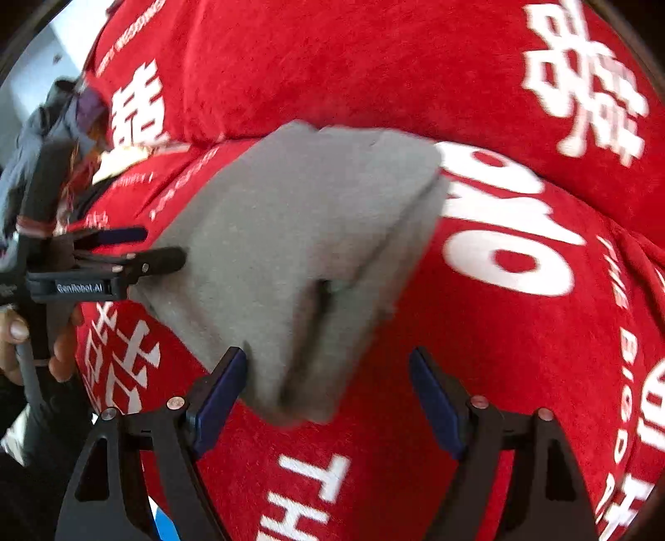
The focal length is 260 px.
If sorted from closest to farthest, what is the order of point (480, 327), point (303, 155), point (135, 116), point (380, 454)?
point (380, 454) < point (480, 327) < point (303, 155) < point (135, 116)

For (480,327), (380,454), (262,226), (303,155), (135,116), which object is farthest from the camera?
(135,116)

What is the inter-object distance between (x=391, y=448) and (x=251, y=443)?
8.7 cm

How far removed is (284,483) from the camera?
120 millimetres

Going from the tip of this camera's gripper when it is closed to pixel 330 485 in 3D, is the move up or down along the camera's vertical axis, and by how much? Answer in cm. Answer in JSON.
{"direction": "down", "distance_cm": 8.0}

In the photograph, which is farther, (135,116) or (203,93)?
(135,116)

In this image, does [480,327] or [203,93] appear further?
[203,93]

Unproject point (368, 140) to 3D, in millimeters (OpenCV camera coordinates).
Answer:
(43, -148, 232)

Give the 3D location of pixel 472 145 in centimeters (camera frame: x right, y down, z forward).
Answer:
(16.8, -15.8, 22.8)

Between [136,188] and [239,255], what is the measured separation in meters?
0.512

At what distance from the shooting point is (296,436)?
0.134 m

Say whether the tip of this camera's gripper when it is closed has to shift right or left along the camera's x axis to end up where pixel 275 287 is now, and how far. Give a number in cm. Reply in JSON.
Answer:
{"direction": "left", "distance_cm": 3.0}

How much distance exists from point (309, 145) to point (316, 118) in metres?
0.089

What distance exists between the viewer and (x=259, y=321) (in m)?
0.140

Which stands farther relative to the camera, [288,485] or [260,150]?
[260,150]

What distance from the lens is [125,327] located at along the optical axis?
212 mm

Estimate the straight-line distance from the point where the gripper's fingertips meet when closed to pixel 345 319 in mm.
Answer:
25

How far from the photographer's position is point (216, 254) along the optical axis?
17.0 cm

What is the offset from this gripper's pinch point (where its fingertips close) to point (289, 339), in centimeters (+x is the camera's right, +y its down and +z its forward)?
(-2.1, -0.7, 0.3)

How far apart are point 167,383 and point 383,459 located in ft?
0.565

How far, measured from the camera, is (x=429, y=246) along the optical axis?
7.29 inches

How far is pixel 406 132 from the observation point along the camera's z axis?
0.257 m

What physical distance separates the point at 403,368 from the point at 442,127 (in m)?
0.255

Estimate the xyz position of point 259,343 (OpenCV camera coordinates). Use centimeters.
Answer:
(-3.6, 3.2, 13.3)

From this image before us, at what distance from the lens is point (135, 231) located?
21.1 cm

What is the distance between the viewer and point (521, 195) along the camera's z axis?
19.9cm

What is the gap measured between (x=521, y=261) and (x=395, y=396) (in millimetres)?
145
